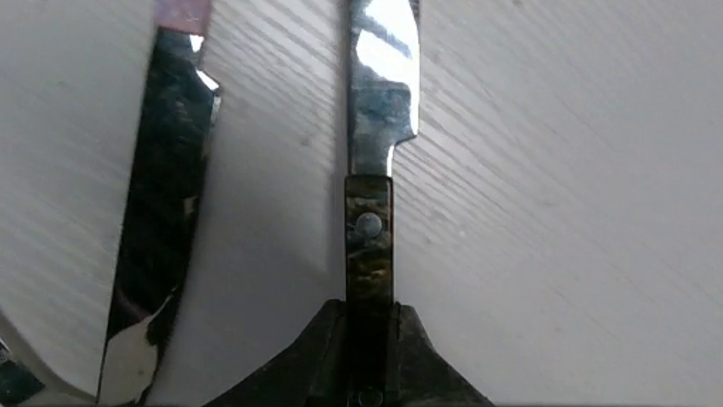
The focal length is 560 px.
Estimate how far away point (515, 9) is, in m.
0.14
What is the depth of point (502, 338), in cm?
16.4
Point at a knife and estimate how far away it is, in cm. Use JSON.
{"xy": [180, 107], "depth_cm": 13.3}
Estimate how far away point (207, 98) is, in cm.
13.4
